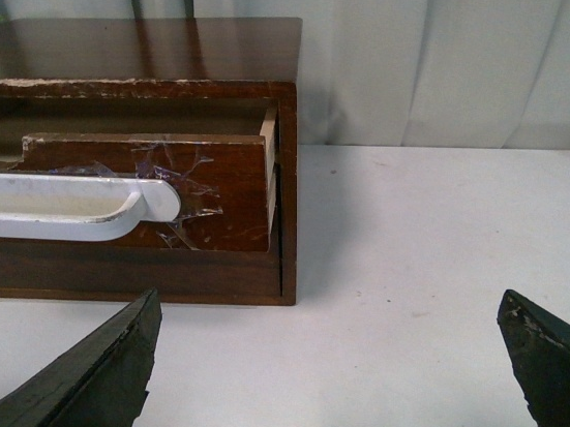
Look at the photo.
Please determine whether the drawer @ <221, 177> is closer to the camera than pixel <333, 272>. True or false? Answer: true
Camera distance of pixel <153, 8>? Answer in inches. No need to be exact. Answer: approximately 21 in
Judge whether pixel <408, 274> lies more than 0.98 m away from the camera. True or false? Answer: false
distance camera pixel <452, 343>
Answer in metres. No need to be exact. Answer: approximately 0.35 m
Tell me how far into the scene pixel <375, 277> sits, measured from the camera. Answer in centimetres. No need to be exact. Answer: approximately 42 cm
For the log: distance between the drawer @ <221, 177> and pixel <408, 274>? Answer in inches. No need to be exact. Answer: approximately 10 in
